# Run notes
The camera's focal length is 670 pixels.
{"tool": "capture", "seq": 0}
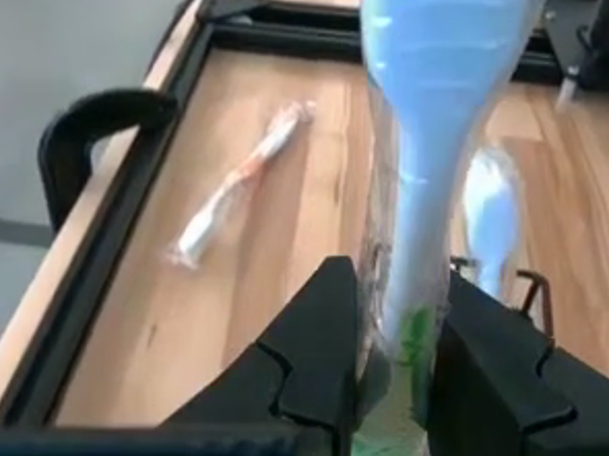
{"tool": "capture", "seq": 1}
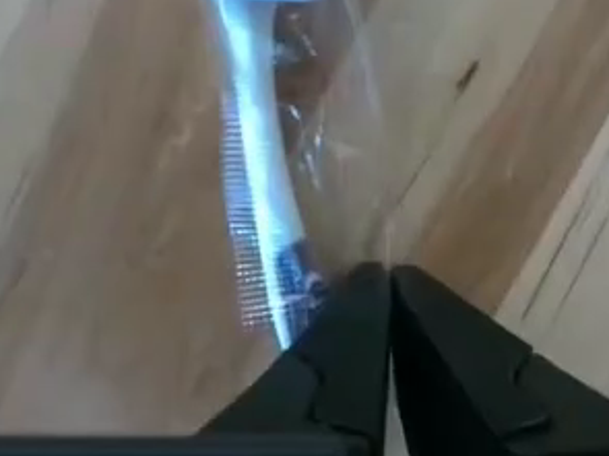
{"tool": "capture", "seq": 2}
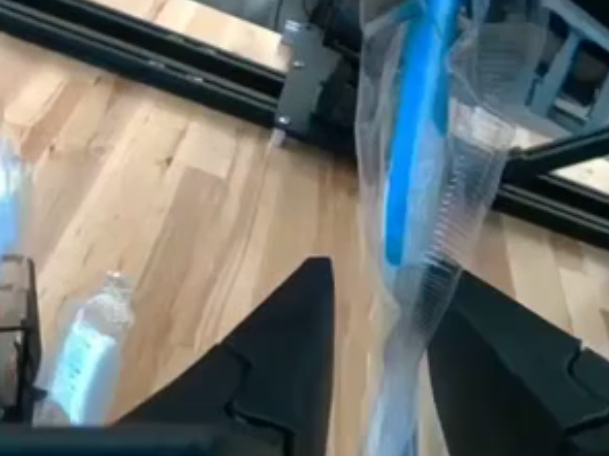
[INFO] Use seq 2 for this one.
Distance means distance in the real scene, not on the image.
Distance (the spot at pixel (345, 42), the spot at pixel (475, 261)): 8.8 inches
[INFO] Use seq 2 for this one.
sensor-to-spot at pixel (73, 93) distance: 22.0 inches
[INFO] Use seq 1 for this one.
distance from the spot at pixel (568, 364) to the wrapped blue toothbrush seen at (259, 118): 2.6 inches
